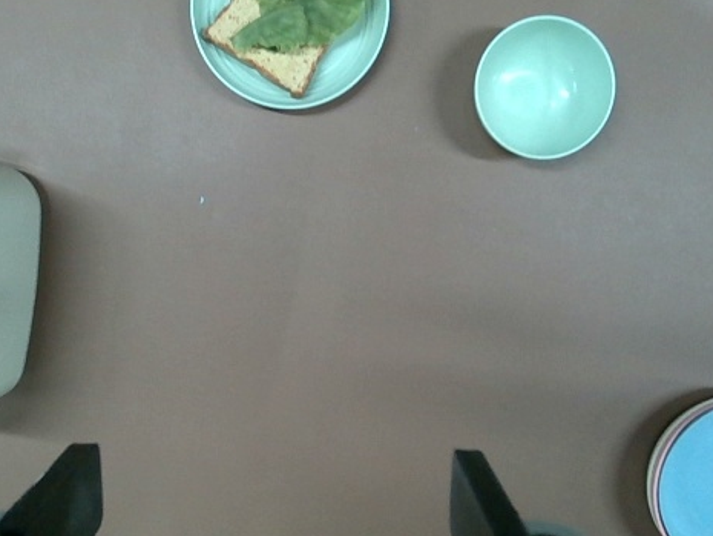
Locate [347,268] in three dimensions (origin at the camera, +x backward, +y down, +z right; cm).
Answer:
(-63.7, 0.0, -1.1)

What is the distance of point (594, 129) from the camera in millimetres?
596

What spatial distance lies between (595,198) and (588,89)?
0.114 meters

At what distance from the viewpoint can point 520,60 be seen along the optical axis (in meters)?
0.605

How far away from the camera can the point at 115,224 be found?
2.025 ft

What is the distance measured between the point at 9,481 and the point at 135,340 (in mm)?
218

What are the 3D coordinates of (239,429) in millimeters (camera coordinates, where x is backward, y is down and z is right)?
(-648, 177, -129)

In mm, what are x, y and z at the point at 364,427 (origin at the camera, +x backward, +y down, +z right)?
(-656, 174, 7)

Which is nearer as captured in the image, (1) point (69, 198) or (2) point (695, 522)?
(1) point (69, 198)

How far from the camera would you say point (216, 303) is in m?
0.632

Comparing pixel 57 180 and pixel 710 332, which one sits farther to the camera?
pixel 710 332

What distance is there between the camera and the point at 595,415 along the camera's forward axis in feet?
2.195

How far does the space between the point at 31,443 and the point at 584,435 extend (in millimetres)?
612

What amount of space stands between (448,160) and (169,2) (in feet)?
1.095

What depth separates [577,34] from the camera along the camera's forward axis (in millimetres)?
584

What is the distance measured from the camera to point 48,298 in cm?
62.1

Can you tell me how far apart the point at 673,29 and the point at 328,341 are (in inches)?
19.07

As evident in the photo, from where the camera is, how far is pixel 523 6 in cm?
61.9

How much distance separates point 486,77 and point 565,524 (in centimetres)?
49.2

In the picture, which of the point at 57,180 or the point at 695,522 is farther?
the point at 695,522

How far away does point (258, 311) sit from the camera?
25.04 inches
